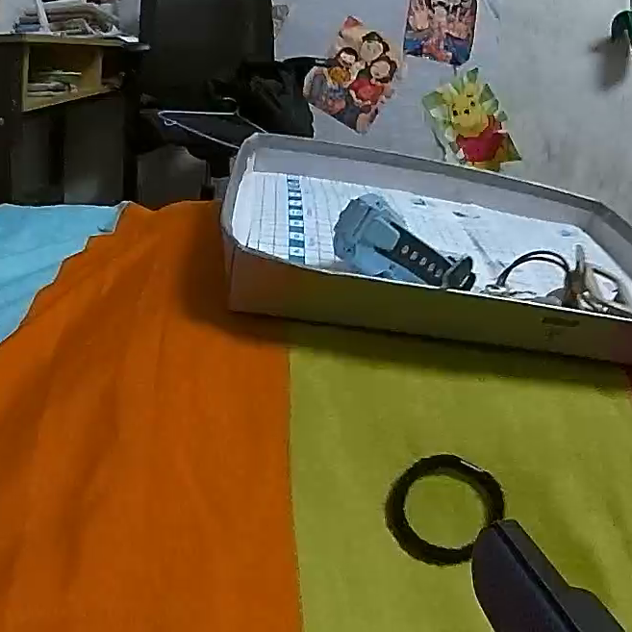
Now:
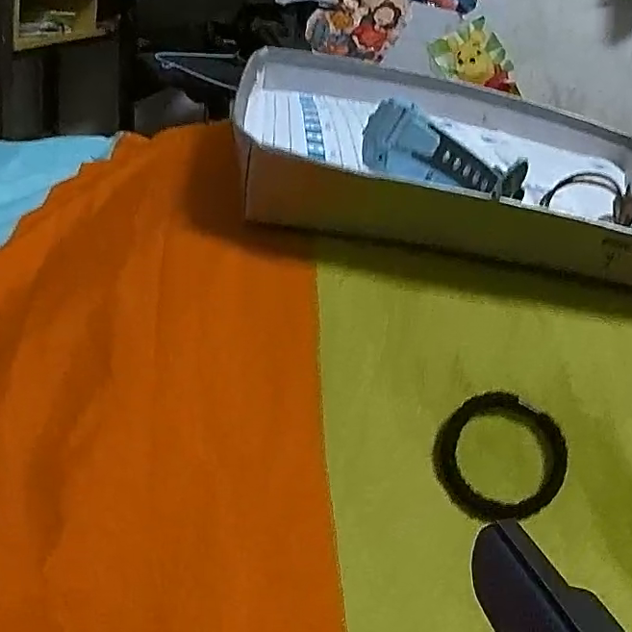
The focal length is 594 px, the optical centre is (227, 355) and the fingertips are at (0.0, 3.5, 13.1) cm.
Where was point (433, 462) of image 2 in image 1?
[385, 513]
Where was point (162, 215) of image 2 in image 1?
[161, 302]
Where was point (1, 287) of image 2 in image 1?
[23, 362]
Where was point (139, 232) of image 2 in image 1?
[142, 317]
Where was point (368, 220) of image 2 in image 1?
[335, 309]
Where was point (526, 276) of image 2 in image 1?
[475, 352]
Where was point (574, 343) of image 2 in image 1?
[517, 410]
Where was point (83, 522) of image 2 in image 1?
[96, 558]
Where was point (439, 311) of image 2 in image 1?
[394, 386]
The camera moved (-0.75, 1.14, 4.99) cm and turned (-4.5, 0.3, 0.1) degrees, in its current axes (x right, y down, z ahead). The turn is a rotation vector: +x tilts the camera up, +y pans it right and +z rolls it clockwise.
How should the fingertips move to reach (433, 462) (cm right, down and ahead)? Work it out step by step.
In image 1: (385, 513)
Lens distortion: small
With the camera's turn undone = (385, 513) rotated by (4.5, -0.3, -0.1) degrees = (379, 464)
Parallax in x = 379 − 433 = -54 px
Pixels from centre = 379 − 227 = 152 px
Depth = (focal length × move right − pixels from centre × move ahead) / parallax = (594 × (-0.75) − 152 × 4.99) / (-54) = (-445.5 − 758.48) / (-54) = -1203.98 / (-54) = 22.3 cm
Right of the camera ≈ 8.1 cm
Down from the camera ≈ 4.2 cm
From the fingertips = (right, down, depth) − fingertips = (8.1, 4.2, 22.3) − (0.0, 3.5, 13.1) = (8.1, 0.7, 9.2) cm
Between the fingers? no
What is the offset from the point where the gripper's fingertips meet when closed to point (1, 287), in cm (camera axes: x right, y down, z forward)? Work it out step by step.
In image 1: (23, 362)
Lens distortion: too large to triangulate
Depth by eye ≈ 26.2 cm
Right of the camera ≈ -10.6 cm
Down from the camera ≈ -3.2 cm
From the fingertips = (right, down, depth) − fingertips = (-10.6, -3.2, 26.2) − (0.0, 3.5, 13.1) = (-10.6, -6.7, 13.1) cm
Between the fingers? no
